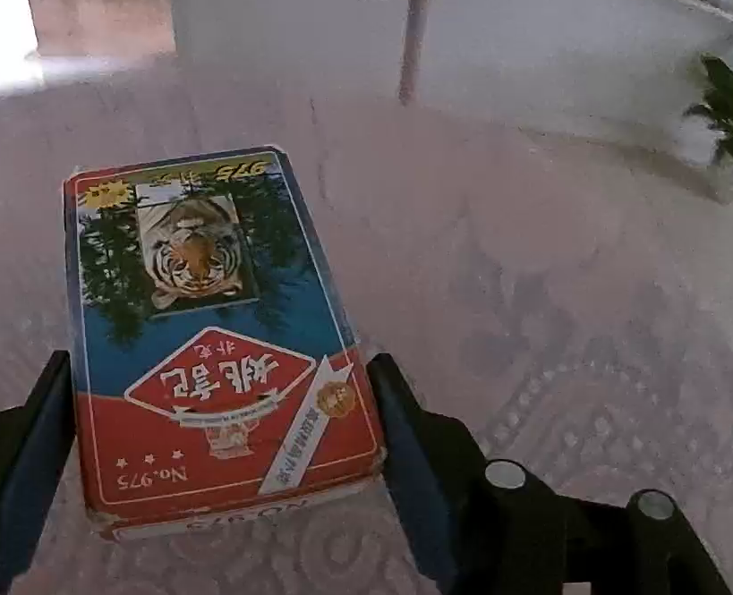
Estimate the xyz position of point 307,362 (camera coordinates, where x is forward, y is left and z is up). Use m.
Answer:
(0.106, 0.011, -0.013)

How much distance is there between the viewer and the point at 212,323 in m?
0.11

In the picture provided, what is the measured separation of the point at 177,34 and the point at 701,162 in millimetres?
1885

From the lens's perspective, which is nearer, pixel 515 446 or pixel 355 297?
pixel 515 446

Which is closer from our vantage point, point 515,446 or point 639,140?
point 515,446

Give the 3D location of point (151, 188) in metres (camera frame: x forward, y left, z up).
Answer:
(0.120, 0.050, 0.025)

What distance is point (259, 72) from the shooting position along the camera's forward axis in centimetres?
158.5

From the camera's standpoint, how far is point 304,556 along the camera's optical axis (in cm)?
13.2

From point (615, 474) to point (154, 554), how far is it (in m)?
0.14

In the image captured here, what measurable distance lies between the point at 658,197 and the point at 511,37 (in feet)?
2.20

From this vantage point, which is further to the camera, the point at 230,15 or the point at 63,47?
the point at 63,47

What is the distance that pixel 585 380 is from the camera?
6.97 inches

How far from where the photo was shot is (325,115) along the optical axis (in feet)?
0.84

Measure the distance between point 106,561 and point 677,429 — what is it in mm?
181

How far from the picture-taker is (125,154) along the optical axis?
225 mm

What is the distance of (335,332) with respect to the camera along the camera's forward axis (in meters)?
0.11

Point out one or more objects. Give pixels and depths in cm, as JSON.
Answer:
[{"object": "card box", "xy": [211, 331], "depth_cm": 10.5}]

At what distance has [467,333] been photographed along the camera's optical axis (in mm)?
184
